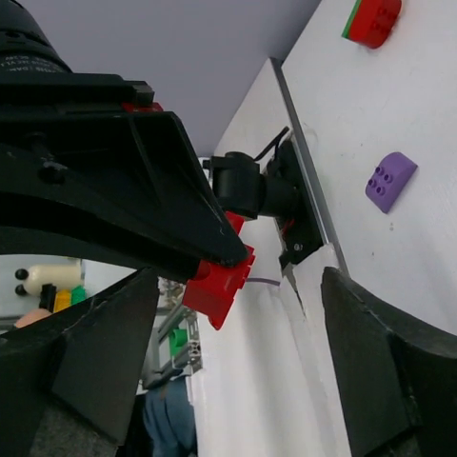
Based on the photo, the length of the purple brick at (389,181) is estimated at 58 mm.
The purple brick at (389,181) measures 36 mm across.
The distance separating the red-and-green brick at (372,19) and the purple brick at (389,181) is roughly 195 mm.
